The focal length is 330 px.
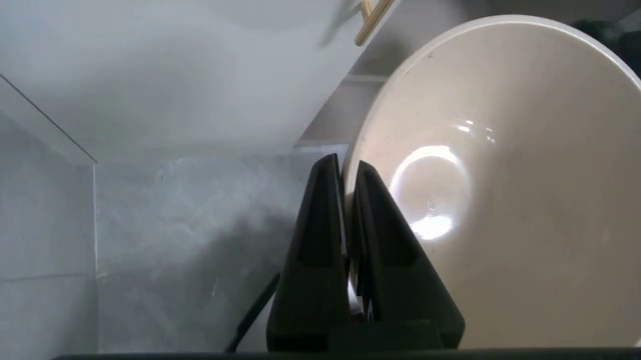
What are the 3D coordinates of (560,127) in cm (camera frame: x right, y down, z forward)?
(11.7, -2.7, 15.8)

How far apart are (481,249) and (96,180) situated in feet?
2.640

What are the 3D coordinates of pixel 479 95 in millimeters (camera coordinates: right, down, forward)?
(77, -43, 158)

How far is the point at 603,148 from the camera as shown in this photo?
151mm

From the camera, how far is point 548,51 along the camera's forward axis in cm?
13.4

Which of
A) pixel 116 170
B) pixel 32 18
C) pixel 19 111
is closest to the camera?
pixel 32 18

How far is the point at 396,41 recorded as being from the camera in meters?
0.558

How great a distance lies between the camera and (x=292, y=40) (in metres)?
0.343

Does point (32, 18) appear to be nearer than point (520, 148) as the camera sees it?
No

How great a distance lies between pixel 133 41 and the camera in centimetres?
29.7

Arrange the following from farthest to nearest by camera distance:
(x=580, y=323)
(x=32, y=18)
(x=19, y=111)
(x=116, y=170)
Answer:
1. (x=116, y=170)
2. (x=19, y=111)
3. (x=32, y=18)
4. (x=580, y=323)

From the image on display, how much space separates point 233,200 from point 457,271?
2.315ft

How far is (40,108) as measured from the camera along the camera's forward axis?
386 millimetres

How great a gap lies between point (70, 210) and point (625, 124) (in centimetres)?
74.0

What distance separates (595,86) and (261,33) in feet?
0.900

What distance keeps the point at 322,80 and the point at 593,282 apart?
378 mm

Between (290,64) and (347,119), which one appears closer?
(290,64)

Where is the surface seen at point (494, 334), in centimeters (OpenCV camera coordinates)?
(8.5, 7.3, 15.7)

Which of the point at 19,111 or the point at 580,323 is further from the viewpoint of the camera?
the point at 19,111

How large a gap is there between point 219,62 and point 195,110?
13.7 centimetres

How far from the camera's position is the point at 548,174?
16.8 centimetres

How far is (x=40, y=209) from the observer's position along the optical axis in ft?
1.573

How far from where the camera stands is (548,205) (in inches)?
6.69
